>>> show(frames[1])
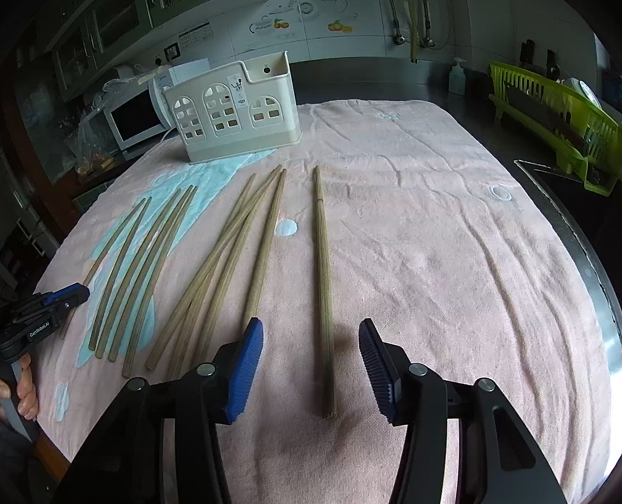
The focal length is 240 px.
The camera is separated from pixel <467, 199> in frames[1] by 0.197m.
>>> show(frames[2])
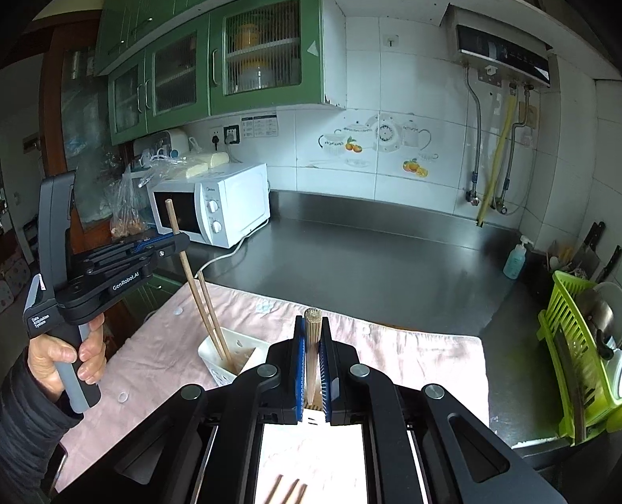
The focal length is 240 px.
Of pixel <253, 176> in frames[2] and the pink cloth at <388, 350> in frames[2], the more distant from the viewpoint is pixel <253, 176> in frames[2].
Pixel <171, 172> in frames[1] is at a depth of 0.361m.
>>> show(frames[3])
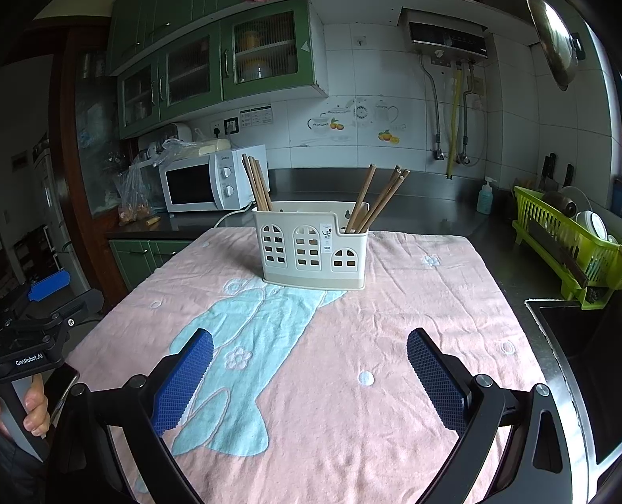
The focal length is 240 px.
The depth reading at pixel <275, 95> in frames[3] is 0.864m.
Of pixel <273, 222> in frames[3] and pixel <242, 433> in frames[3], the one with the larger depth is pixel <273, 222> in frames[3].
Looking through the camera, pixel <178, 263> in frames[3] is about 0.550m away.
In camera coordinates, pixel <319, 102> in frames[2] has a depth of 0.538m.
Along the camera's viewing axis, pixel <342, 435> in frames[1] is 0.094m out.
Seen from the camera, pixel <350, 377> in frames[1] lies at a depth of 0.115m.
